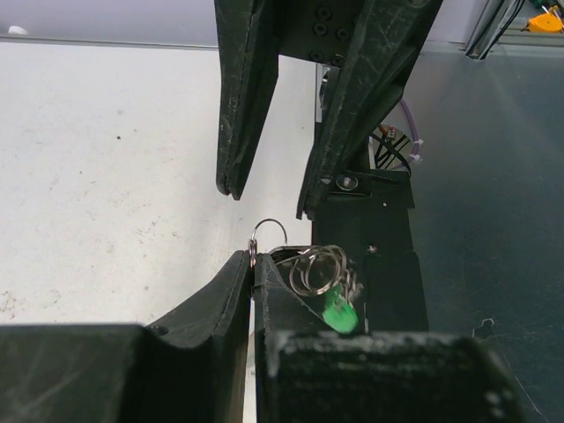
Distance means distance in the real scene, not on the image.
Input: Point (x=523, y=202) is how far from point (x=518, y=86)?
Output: Roughly 26.6 cm in a straight line.
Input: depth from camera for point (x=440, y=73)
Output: Somewhere near 70.1 cm.
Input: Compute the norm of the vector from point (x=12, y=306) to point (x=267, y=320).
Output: Best guess: 47.4 cm.
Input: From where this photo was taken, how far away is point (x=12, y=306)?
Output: Roughly 42.7 cm.
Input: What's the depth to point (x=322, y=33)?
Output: Close to 16.0 cm.
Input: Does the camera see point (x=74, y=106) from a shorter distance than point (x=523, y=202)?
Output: no
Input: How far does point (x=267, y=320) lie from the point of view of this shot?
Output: About 8.1 cm from the camera.
